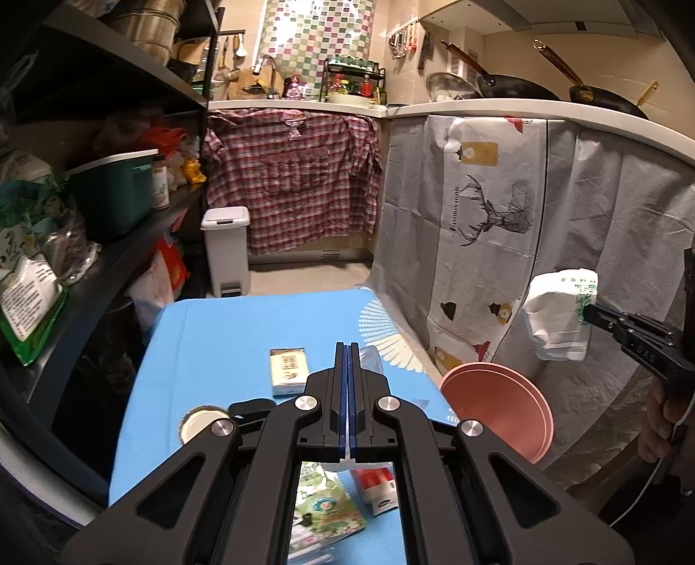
[INFO] the spot at pixel x=401, y=73 to the spot at pixel x=419, y=121 depth separation (feet): 1.2
[INFO] the spot at pixel x=331, y=84 to the spot at pixel x=484, y=91 depth separation (feet): 2.0
[INFO] the spot at pixel x=326, y=287 to the spot at pixel x=400, y=393 depth separation (feet): 2.9
[INFO] lens-to-spot at pixel x=340, y=68 distance (feet): 4.2
